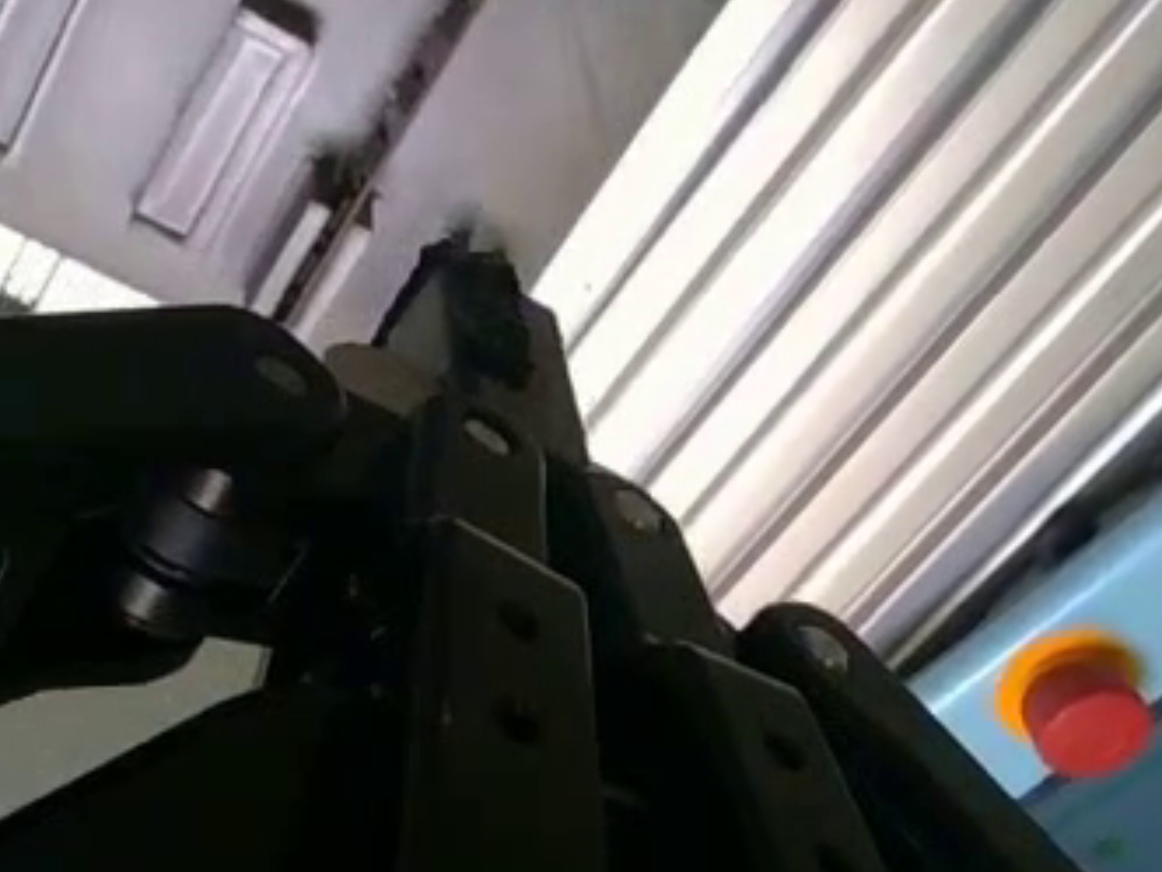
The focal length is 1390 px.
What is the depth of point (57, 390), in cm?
9.6
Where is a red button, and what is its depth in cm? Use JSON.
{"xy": [1083, 712], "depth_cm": 33.8}
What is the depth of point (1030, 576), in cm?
37.4
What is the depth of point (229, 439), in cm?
10.2
